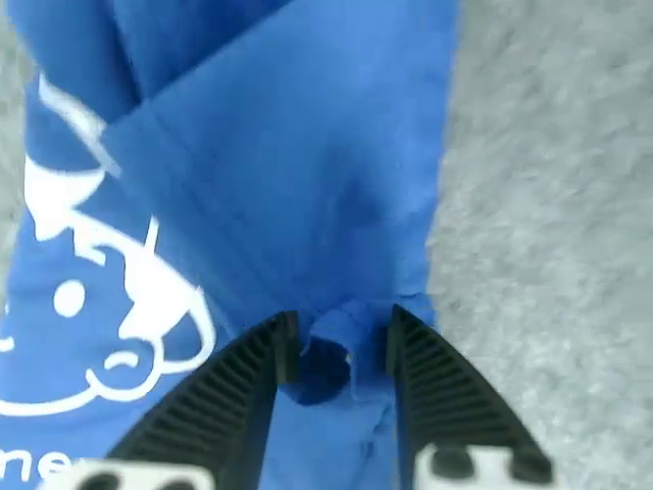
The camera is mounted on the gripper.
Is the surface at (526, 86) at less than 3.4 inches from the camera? no
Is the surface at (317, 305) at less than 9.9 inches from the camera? yes
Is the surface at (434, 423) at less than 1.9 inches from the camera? no
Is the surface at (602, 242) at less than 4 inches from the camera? no
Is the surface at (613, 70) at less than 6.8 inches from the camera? yes
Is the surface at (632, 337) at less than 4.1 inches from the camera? no
